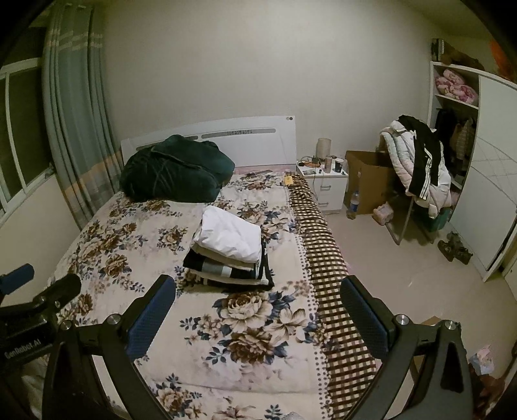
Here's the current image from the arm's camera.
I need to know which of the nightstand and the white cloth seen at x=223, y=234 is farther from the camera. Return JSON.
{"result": "nightstand"}
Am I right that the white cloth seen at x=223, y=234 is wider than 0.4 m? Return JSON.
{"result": false}
